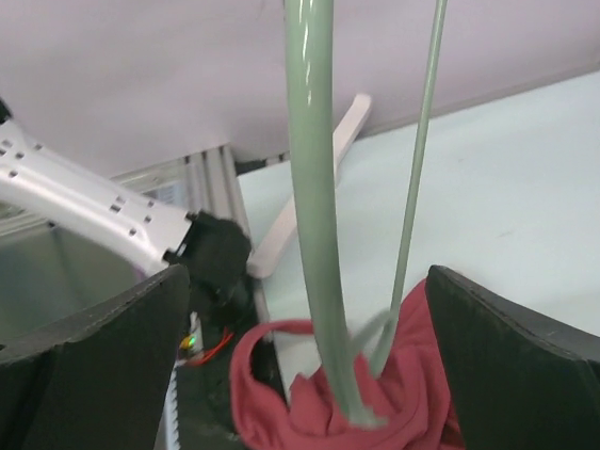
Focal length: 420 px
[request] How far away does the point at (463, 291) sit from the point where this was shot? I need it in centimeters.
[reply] 11.5 centimeters
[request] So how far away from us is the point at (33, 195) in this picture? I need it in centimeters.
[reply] 36.8 centimeters
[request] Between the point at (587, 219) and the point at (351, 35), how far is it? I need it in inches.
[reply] 16.2 inches
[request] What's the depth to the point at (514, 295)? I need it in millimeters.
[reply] 461 millimeters
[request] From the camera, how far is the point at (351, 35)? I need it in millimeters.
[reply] 619 millimeters
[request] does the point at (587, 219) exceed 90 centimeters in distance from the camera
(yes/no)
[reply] No
